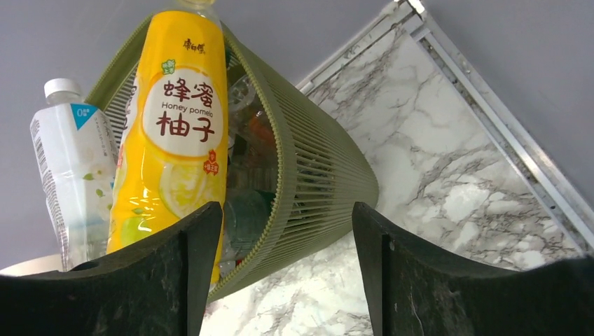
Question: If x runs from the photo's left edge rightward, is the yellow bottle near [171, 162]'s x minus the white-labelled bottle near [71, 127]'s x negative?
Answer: No

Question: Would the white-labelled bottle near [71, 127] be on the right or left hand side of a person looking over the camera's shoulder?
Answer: Left

